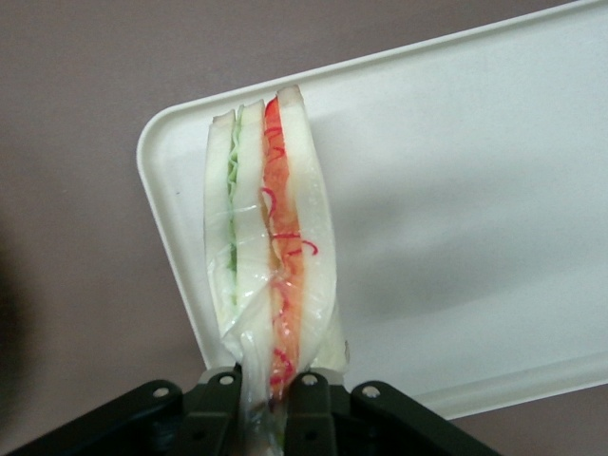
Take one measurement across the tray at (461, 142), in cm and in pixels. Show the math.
Real span: about 26.9 cm
Edge pixels: (365, 57), (457, 415)
Span in the image = sqrt((457 - 365)^2 + (415 - 57)^2) = 370 px
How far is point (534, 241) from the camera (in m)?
0.26
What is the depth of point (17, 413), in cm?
28.4
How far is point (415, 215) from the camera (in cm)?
25.4
